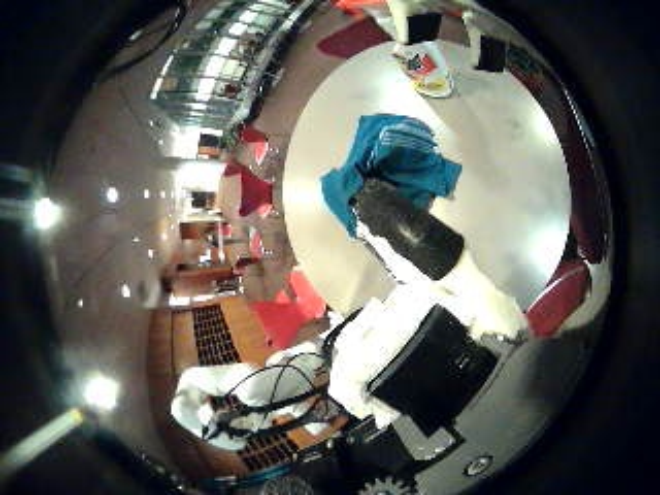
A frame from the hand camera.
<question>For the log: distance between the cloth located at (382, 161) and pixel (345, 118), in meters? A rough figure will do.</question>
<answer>0.30</answer>
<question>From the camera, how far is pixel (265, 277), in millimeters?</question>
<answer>2983</answer>
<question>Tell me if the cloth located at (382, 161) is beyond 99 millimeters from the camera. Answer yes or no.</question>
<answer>Yes</answer>
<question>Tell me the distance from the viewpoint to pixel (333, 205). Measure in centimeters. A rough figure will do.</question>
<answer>44</answer>
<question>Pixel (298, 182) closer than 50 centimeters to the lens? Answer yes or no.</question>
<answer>No</answer>
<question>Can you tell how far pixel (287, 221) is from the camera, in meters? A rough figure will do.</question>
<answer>0.70</answer>
